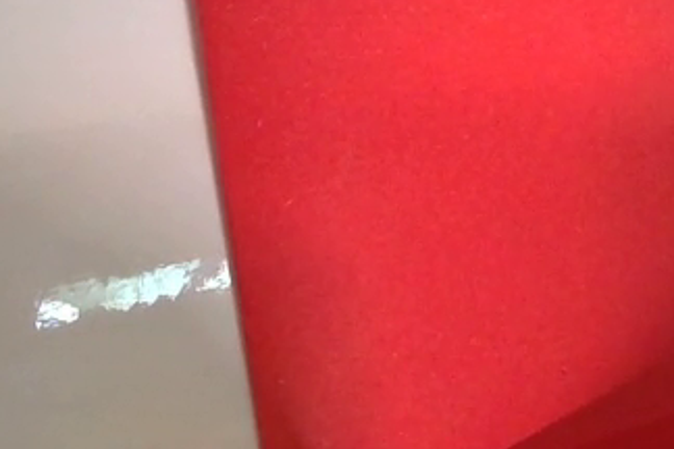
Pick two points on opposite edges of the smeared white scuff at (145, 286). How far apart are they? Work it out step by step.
Physical size ≈ 2.1 cm
Edges: (37, 311), (227, 268)
Apparent size = √((227 - 37)² + (311 - 268)²) = 195 px
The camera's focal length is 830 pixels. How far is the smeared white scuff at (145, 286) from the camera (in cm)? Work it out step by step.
Distance = focal length · physical size / apparent size = 830 · 2.1 / 195 = 8.9 cm
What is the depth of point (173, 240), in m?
0.090
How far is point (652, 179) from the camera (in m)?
0.120
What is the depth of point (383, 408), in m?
0.099
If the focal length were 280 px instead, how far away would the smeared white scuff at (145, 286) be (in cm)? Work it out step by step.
Distance = focal length · physical size / apparent size = 280 · 2.1 / 195 = 3.0 cm
